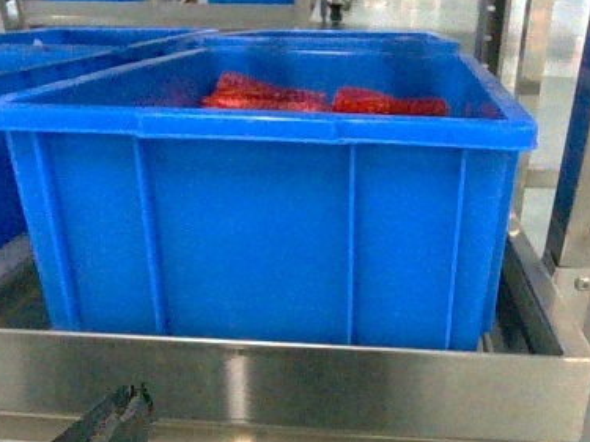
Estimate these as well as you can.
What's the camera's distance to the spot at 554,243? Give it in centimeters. approximately 52.5cm
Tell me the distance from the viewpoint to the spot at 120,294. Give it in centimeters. approximately 44.9cm
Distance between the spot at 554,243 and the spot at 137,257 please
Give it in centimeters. approximately 34.0cm
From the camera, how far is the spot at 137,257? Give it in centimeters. approximately 43.5cm
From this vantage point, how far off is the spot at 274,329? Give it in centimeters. approximately 43.8cm
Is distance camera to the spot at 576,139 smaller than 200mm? nope
